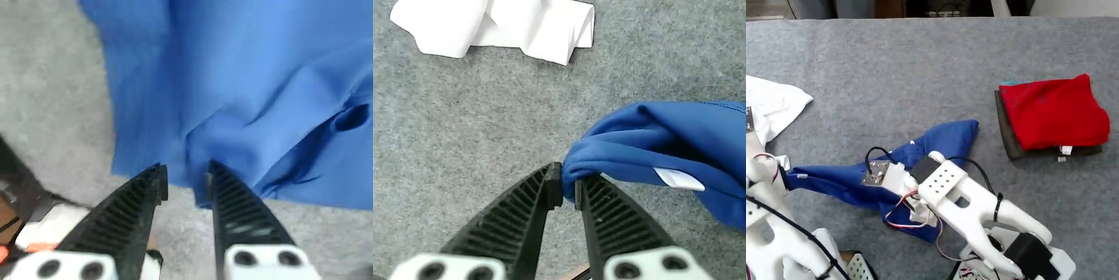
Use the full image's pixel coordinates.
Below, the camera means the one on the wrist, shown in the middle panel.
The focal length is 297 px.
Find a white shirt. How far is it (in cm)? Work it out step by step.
Pixel: (484, 11)
Edges: (394, 4), (594, 18)
Size in pixels = sqrt((594 - 394)**2 + (18 - 4)**2) = 200 px
Real size ~ 14.4 cm
Depth = focal length * real size / size in pixels = 297 * 14.4 / 200 = 21.4 cm
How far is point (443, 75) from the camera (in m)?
0.227
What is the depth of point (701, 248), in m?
0.223
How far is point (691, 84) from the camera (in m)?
0.210
